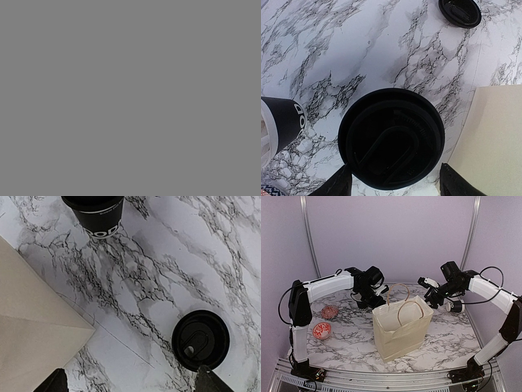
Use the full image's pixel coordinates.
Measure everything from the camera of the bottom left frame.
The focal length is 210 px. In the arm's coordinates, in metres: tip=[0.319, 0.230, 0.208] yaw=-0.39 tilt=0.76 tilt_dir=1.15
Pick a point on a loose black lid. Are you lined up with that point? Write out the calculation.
Loose black lid: at (200, 339)
Going straight down, the gripper lands at: (128, 354)
Error right in the image: about 0.107 m
Error up in the image: about 0.017 m
Image right, in the arm's axes = (cos(yaw), sin(yaw)) = (cos(-0.39), sin(-0.39)) = (0.925, -0.380)
Image up, in the arm's axes = (-sin(yaw), cos(yaw)) = (0.380, 0.925)
Move = error right * image right + error up * image up = 0.107 * (0.925, -0.380) + 0.017 * (0.380, 0.925) = (0.105, -0.025) m
Target = tip + move = (0.319, 0.230) + (0.105, -0.025) = (0.424, 0.205) m
Distance to move = sqrt(0.105^2 + (-0.025)^2) = 0.108 m
Lined up (within 0.02 m)? 0.108 >= 0.02, so no
